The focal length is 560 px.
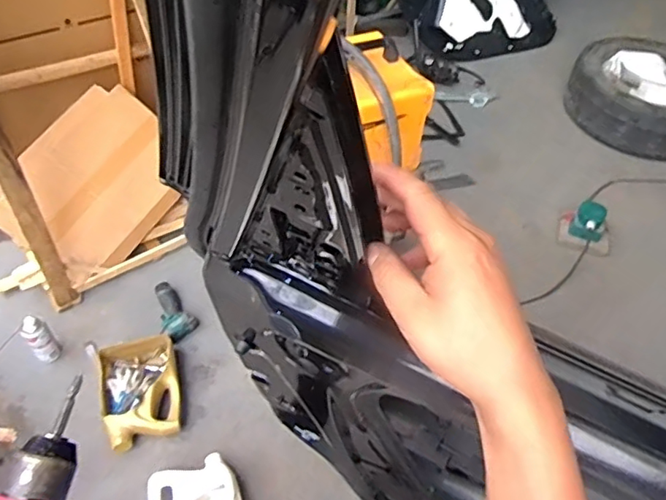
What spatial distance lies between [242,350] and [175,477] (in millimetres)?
1054

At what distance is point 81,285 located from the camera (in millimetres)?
1828

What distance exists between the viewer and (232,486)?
1.442 meters

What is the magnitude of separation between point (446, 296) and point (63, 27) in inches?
71.44

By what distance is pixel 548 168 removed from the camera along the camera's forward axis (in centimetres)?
242.6

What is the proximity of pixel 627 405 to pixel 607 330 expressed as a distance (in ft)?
4.885

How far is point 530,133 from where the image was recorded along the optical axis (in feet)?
8.424

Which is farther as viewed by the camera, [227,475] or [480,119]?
[480,119]

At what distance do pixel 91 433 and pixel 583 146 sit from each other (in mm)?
2280

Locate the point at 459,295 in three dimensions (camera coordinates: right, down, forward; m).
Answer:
(0.064, 0.023, 0.282)

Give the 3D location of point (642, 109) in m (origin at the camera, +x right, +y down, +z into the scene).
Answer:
(1.335, -0.607, 2.353)

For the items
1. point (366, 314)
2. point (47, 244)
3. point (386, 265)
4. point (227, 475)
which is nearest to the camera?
point (386, 265)

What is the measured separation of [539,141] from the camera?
2540 mm

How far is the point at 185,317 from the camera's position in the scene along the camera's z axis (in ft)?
5.734

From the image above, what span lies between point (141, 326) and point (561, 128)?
2.049 metres

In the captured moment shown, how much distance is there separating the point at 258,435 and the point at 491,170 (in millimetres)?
1497

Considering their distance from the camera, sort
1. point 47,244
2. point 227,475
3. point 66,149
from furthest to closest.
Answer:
point 66,149
point 47,244
point 227,475

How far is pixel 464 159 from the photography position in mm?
2424

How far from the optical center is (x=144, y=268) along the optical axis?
1902 millimetres

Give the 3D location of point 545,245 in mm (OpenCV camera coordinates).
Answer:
(801, -17, 2086)

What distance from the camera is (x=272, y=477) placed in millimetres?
1525

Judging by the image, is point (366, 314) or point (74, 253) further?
point (74, 253)

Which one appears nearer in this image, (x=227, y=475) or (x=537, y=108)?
(x=227, y=475)
